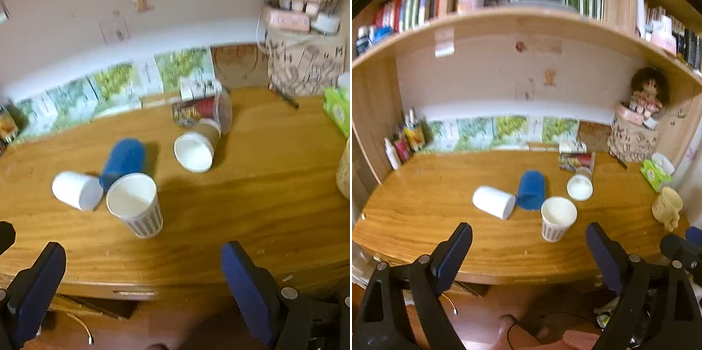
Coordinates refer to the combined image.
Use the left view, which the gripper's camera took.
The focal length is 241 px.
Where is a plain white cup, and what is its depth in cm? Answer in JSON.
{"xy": [77, 190], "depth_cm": 40.4}
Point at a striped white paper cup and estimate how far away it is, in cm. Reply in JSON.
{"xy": [137, 203], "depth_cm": 33.6}
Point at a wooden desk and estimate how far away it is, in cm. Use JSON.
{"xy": [257, 202], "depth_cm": 35.0}
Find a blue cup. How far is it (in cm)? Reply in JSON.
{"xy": [122, 159], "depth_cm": 41.8}
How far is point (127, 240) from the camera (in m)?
0.377
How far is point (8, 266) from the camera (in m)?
0.407
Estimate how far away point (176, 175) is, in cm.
43.4
